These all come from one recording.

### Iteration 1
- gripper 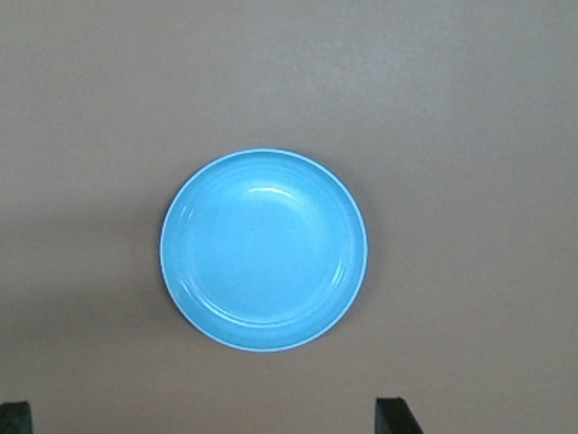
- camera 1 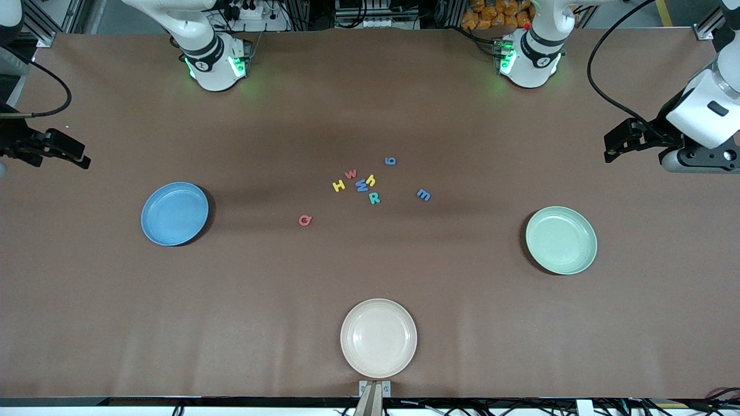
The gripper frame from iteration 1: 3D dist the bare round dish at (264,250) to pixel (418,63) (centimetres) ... 23.0

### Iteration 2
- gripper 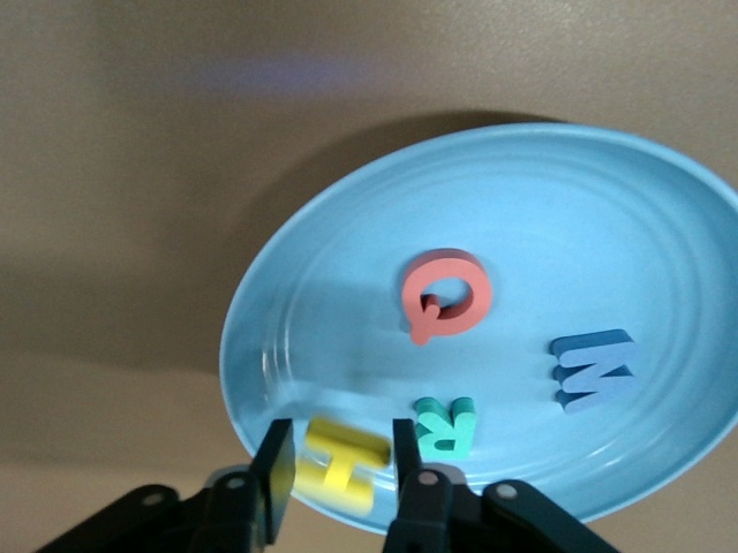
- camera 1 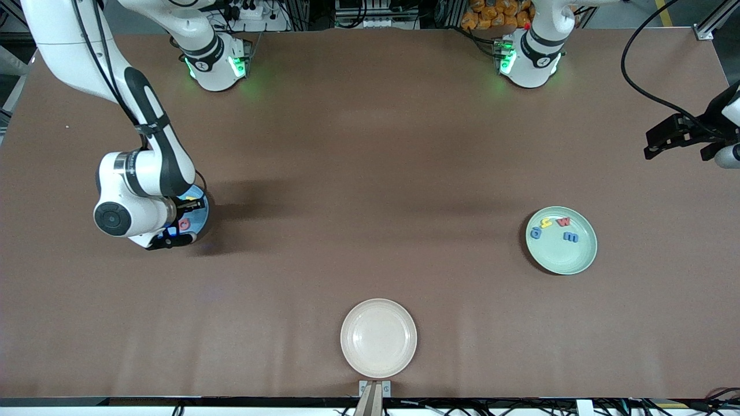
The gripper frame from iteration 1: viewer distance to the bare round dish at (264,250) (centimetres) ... 57.1
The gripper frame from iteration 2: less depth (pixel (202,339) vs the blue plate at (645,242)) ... blue plate at (645,242)
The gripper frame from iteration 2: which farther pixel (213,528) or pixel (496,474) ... pixel (496,474)
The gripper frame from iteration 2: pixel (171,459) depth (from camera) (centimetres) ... 22.0
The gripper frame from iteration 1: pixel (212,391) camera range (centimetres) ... 59.7
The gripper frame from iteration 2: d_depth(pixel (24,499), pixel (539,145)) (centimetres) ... 11.3
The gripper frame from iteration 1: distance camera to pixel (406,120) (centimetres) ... 56.2
